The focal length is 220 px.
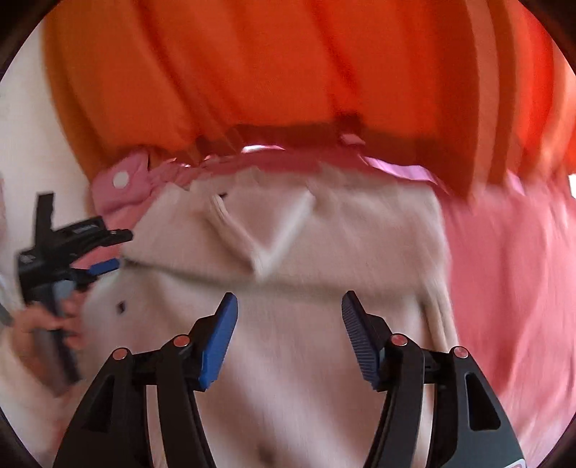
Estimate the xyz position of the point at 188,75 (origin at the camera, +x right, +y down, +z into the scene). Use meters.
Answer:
(-0.169, -0.286, 0.280)

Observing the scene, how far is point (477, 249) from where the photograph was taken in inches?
10.03

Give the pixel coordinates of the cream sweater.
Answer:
(288, 341)

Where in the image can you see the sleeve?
(230,223)

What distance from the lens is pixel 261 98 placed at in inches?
12.72

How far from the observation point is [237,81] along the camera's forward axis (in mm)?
297

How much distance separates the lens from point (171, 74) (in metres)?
0.283

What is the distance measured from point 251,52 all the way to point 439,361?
1.323 feet

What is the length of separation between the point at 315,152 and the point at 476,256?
34.9 centimetres

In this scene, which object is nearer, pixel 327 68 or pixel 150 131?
pixel 327 68

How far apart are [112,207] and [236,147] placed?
1.216ft

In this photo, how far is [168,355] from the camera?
65 millimetres

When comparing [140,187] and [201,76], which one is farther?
[140,187]

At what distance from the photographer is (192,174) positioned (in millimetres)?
499

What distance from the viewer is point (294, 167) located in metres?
0.438

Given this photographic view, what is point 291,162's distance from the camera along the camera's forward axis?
0.438 metres

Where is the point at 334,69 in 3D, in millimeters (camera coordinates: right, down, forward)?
(75, -263, 264)

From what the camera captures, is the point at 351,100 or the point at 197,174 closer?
the point at 351,100

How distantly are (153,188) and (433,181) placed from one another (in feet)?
2.108

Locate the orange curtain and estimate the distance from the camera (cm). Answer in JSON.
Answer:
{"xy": [288, 72], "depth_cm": 27.5}

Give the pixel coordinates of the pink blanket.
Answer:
[503,274]
